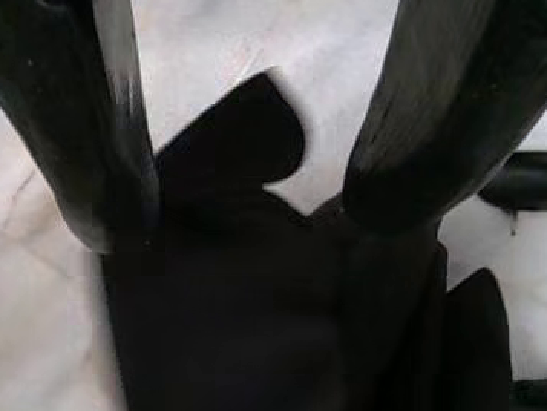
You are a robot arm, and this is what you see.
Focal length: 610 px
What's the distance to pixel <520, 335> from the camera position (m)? 0.763
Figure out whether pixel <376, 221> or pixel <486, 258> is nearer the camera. pixel <376, 221>
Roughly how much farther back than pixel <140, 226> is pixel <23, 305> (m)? 0.768
